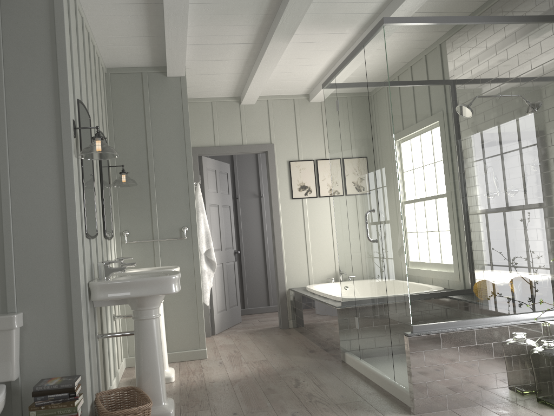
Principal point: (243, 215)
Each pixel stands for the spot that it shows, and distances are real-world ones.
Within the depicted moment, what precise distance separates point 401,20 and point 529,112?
3.29 ft

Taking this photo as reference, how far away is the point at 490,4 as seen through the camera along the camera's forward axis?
3.69 m

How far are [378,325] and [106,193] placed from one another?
232 cm

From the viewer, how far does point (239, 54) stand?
4.43m

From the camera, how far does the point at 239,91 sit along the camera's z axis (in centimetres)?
552

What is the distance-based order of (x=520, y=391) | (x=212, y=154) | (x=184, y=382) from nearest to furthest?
1. (x=520, y=391)
2. (x=184, y=382)
3. (x=212, y=154)

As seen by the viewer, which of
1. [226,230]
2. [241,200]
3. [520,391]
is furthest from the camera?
[241,200]

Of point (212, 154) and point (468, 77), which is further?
point (212, 154)

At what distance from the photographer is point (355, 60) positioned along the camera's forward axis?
3385 millimetres

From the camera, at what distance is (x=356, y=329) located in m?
3.72

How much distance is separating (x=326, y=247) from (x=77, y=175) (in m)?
3.58

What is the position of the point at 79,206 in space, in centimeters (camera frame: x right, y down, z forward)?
(-97, -5, 282)

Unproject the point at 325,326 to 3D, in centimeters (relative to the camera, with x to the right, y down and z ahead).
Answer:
(75, 100, 434)

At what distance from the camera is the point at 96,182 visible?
353 cm

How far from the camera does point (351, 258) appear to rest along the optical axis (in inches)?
147

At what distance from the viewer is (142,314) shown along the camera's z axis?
304cm

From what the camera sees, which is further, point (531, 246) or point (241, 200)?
point (241, 200)

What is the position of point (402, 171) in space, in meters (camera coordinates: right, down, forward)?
(0.96, -0.26, 2.88)

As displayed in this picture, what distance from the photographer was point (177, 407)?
10.5ft

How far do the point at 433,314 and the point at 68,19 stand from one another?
9.24 feet

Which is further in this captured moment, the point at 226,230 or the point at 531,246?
the point at 226,230

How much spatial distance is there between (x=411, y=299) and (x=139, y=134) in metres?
2.88

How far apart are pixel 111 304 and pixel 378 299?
178 centimetres
